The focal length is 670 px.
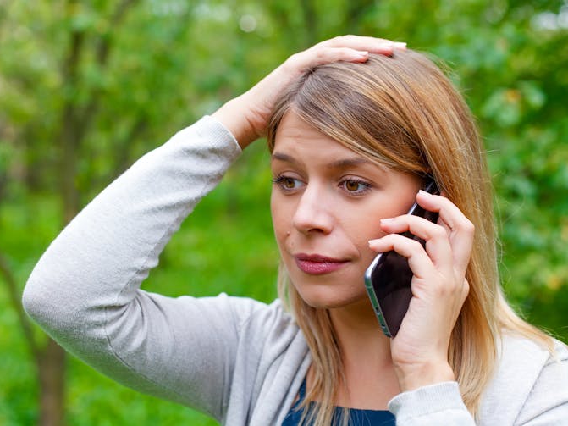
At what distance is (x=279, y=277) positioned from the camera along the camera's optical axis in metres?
1.97

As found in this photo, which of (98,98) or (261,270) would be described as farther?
(261,270)

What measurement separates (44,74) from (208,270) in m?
5.87

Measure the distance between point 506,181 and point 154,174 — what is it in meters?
2.29

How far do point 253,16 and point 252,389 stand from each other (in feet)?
26.3

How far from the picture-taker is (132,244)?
5.29ft

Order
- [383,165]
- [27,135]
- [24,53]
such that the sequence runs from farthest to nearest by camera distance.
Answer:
[27,135] → [24,53] → [383,165]

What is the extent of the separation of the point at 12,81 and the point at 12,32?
3.10 feet

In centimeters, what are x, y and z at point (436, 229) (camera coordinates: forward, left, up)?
(148, -34, -4)

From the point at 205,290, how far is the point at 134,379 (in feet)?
24.6

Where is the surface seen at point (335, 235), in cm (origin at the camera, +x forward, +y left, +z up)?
(153, -12, -5)

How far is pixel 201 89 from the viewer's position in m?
5.81

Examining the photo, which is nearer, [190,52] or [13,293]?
[13,293]

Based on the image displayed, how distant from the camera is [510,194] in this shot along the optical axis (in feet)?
12.3

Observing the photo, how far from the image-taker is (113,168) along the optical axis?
506 centimetres

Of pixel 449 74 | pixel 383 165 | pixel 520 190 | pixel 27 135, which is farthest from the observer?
pixel 27 135

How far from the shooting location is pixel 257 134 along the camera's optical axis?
1.79 metres

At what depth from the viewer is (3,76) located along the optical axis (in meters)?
5.41

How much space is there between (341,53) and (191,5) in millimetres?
4018

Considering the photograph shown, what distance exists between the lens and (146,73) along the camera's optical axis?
4.68m

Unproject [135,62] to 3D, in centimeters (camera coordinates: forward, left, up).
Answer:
(459, 101, 103)

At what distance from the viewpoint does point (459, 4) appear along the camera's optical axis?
3804 millimetres

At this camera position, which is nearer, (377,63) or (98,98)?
(377,63)
